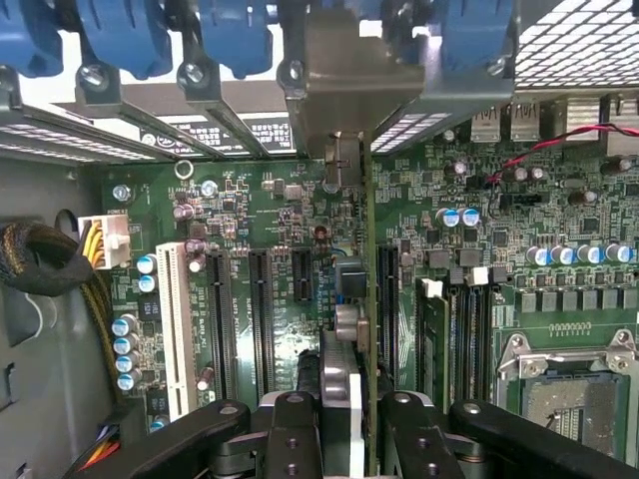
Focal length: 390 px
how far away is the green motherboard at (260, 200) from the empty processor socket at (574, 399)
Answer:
That's roughly 191 mm.
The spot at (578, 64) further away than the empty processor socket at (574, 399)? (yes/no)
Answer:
No.
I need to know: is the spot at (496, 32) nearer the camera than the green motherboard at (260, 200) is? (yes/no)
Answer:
Yes.
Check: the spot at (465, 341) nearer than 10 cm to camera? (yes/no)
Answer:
No.
